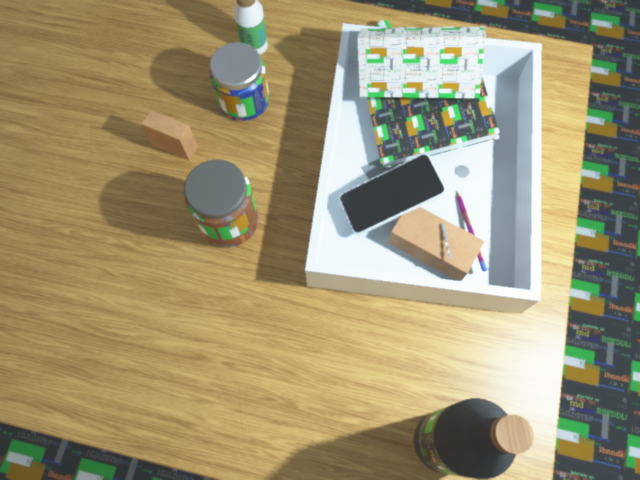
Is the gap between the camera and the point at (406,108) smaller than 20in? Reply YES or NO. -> NO
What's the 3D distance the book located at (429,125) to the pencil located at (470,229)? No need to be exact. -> 7in
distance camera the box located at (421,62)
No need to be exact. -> 32in
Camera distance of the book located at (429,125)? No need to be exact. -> 33in
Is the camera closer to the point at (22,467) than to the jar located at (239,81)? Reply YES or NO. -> NO
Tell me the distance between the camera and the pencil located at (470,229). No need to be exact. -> 32in
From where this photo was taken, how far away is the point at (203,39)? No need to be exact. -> 38in
